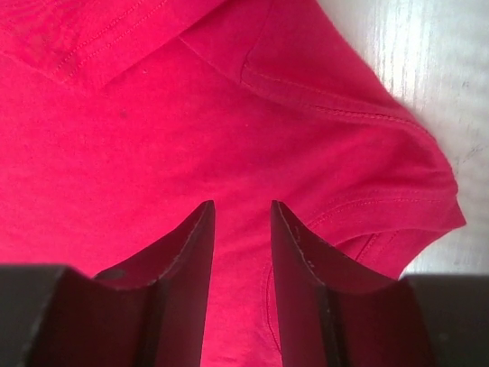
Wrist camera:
- How far does the cloth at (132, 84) sit to either side of the jaws?
- Maybe 0.061 m left.
- From the fingertips, how far forward (along the gripper axis) is the cloth?
- 0.082 m.
